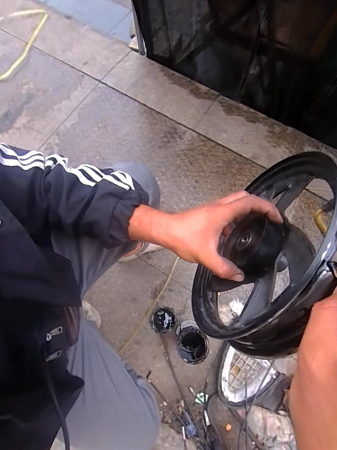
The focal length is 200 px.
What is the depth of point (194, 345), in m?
0.673
